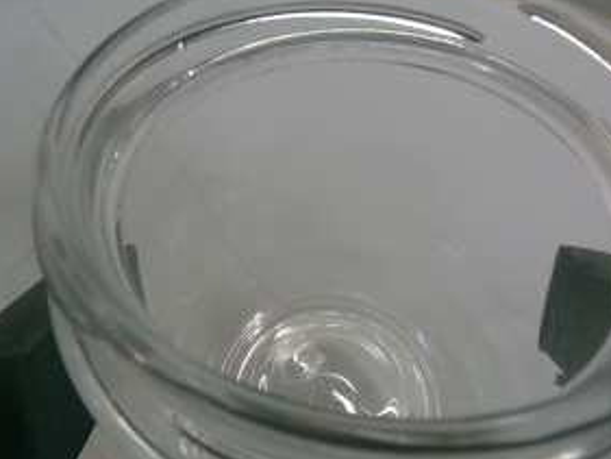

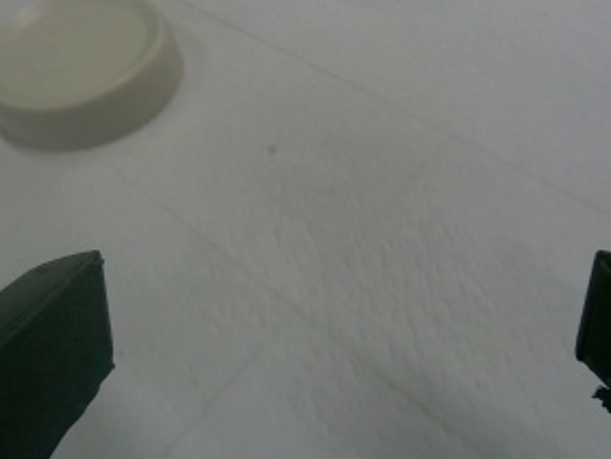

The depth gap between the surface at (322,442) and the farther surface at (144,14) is 77 mm.
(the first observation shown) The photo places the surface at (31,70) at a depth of 311 mm.
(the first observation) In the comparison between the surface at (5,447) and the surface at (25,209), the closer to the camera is the surface at (5,447).
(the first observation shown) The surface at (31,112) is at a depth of 284 mm.
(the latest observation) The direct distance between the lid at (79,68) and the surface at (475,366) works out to 185 mm.
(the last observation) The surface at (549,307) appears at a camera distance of 148 mm.
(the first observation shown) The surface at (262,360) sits 178 mm from the camera.
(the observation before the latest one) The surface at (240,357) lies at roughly 180 mm from the camera.
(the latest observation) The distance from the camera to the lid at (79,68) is 192 mm.
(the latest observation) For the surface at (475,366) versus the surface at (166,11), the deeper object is the surface at (166,11).
